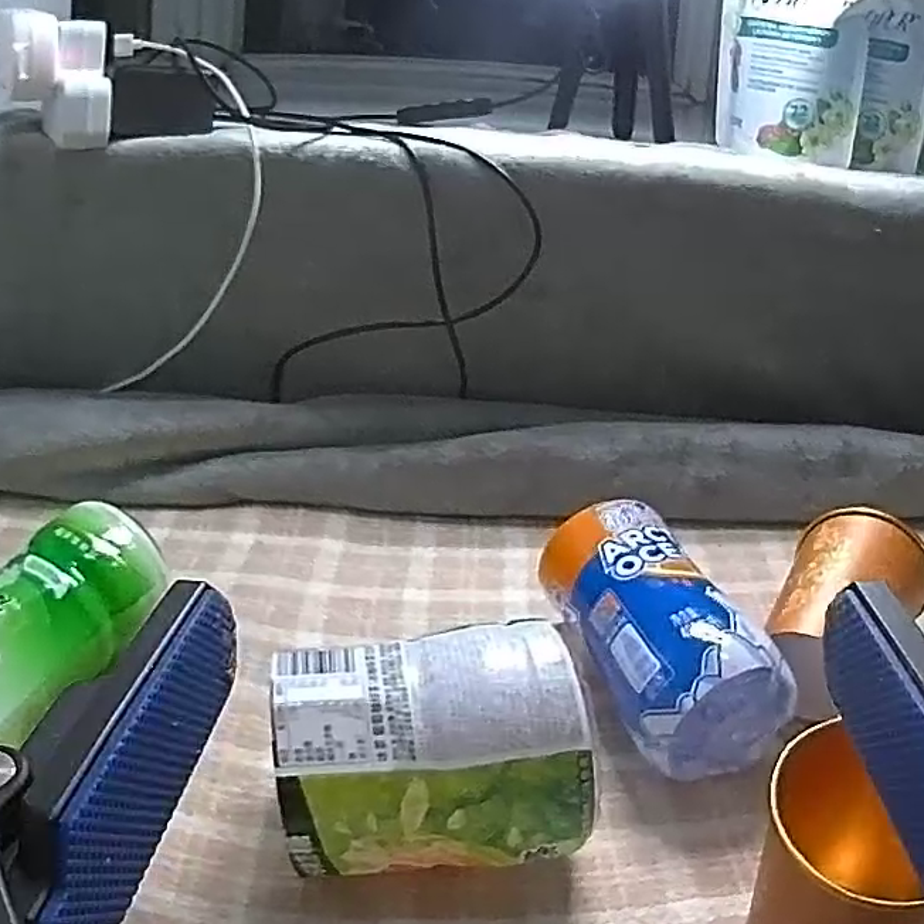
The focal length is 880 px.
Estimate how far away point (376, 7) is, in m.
1.178
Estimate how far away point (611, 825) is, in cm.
28.8
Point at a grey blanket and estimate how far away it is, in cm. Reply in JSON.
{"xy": [63, 445], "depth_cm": 43.7}
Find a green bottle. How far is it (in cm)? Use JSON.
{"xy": [38, 625], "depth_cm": 28.0}
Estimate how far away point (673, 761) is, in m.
0.295
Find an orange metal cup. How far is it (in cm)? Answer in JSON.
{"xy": [842, 913], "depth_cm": 17.6}
